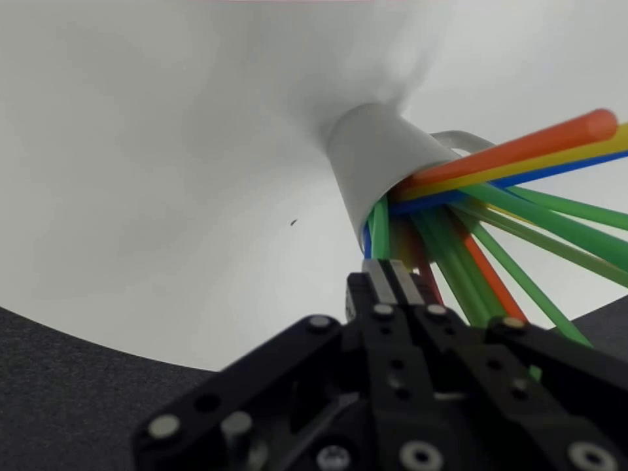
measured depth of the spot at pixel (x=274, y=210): 15 inches.
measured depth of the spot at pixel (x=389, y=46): 12 inches.
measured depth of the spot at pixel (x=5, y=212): 12 inches.
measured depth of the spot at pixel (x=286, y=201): 15 inches.
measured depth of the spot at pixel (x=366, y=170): 11 inches.
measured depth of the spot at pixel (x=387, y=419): 3 inches.
